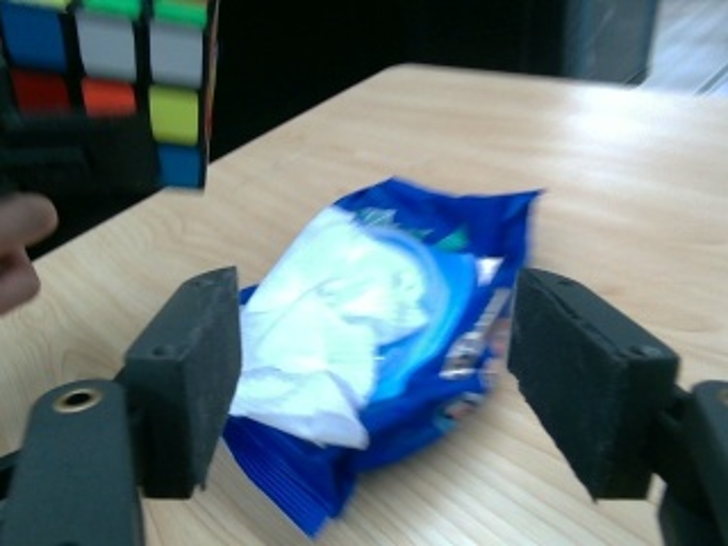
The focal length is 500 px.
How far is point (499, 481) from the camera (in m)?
0.191
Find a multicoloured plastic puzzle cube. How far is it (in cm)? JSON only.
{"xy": [110, 58], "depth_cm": 15.1}
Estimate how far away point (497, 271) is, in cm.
23.9
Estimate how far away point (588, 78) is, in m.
1.520
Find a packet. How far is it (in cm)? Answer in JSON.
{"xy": [374, 308], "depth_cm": 23.0}
